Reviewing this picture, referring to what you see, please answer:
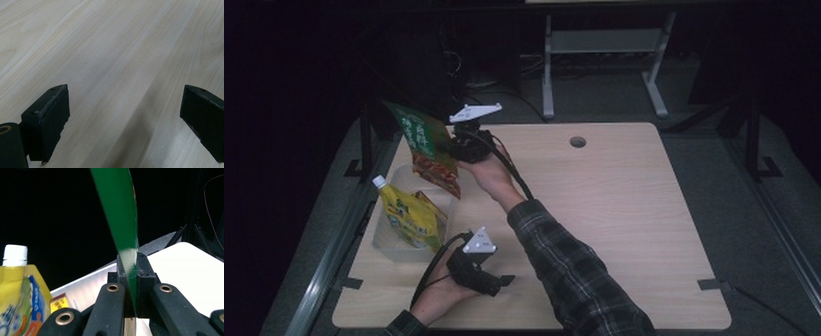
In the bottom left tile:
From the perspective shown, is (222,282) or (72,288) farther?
(222,282)

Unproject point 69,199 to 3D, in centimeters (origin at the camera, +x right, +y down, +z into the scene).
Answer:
(-19.2, -23.7, 69.4)

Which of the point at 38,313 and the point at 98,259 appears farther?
the point at 98,259

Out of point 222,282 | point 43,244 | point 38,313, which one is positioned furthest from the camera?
point 43,244

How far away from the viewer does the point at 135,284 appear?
75 mm

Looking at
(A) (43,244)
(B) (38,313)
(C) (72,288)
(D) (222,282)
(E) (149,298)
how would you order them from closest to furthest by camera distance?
(E) (149,298) < (B) (38,313) < (C) (72,288) < (D) (222,282) < (A) (43,244)

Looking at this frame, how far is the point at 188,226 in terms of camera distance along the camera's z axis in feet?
3.716

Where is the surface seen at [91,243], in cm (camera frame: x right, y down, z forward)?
(-11.4, -4.6, 88.0)

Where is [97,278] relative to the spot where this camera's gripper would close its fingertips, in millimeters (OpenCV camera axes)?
(-38, 44, 172)

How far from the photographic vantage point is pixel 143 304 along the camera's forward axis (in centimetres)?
7.8

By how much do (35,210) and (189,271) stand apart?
2.087 ft

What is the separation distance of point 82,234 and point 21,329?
68.0 cm

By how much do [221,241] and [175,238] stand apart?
0.337m

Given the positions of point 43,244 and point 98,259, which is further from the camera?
point 98,259

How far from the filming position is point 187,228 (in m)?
1.146

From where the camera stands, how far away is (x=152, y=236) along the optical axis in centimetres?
114.0

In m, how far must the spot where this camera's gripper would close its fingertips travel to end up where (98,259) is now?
0.855

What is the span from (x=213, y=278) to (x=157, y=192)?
2.441 ft

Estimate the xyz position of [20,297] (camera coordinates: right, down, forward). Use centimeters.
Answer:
(-9.6, 4.8, 16.2)

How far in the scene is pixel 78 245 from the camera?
2.765 feet

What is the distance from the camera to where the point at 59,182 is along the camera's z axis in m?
0.639

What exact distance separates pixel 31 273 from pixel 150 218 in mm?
951

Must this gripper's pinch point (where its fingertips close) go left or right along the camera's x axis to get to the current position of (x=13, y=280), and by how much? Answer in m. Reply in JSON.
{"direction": "left", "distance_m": 0.109}

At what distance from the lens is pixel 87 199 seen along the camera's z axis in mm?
729

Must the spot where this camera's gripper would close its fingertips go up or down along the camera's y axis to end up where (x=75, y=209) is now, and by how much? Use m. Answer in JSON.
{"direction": "up", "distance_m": 0.209}

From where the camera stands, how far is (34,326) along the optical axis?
0.604 ft

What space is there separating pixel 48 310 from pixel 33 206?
56.6 centimetres
